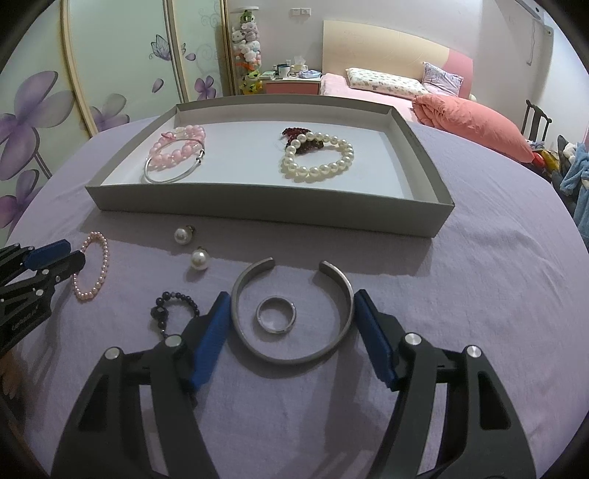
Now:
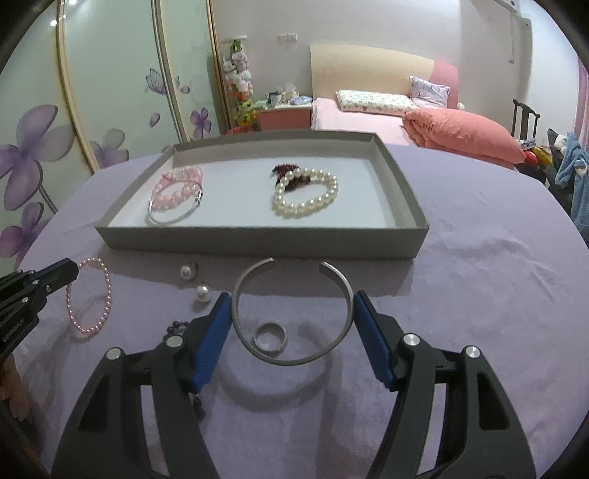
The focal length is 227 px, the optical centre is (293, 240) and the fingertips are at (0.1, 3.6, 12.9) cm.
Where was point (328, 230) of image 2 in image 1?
[343, 196]
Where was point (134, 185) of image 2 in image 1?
[130, 144]
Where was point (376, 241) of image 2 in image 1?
[394, 214]
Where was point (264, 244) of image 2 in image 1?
[271, 209]
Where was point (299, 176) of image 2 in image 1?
[311, 140]
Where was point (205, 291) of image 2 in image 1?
[202, 258]
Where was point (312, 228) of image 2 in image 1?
[326, 192]
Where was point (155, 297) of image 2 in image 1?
[145, 264]
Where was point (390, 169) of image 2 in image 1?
[409, 142]
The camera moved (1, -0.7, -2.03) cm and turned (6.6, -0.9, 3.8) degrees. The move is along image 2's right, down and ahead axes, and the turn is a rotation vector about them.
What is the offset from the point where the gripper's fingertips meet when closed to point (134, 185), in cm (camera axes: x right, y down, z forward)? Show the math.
Same point in image 1: (130, 144)
Lens distortion: too large to triangulate
Estimated depth ≈ 24.4 cm
Right of the camera ≈ -21.6 cm
Down from the camera ≈ -7.5 cm
From the fingertips = (right, down, depth) − fingertips = (-21.6, -7.5, 24.4) − (0.1, 3.6, 12.9) = (-21.7, -11.1, 11.5) cm
If I closed now, would that point be between the fingertips? no
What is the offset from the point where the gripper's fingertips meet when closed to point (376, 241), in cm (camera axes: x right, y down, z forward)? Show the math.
Same point in image 1: (394, 214)
Lens distortion: too large to triangulate
Estimated depth ≈ 15.4 cm
Right of the camera ≈ 5.9 cm
Down from the camera ≈ 0.1 cm
From the fingertips = (right, down, depth) − fingertips = (5.9, 0.1, 15.4) − (0.1, 3.6, 12.9) = (5.8, -3.5, 2.5) cm
If I closed now, would that point be between the fingertips? no
